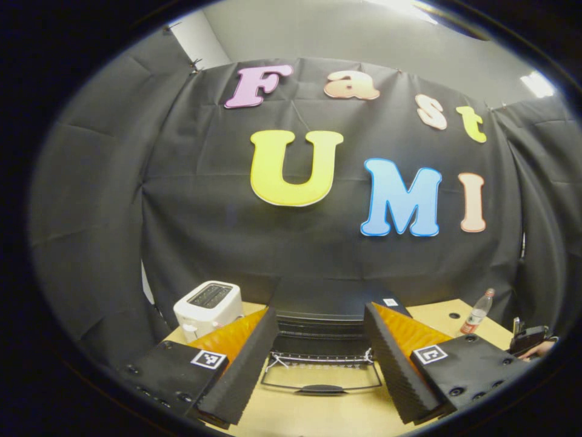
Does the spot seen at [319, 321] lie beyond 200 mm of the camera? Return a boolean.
true
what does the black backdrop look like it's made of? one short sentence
it looks like it's made of fabric.
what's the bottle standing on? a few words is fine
a light wood-coloured table
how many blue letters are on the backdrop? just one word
one
